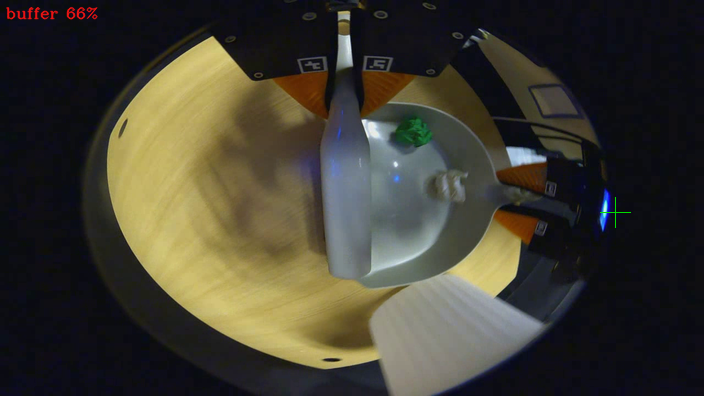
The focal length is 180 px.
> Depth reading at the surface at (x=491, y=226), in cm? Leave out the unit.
23.2
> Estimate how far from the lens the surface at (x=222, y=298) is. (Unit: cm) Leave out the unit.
16.8
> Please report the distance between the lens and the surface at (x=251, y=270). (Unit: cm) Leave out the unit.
16.9
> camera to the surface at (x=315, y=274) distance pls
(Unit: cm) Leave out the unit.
18.3
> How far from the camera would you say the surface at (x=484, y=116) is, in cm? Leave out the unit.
20.2
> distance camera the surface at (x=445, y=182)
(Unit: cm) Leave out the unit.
18.7
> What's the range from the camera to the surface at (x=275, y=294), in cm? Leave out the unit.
17.8
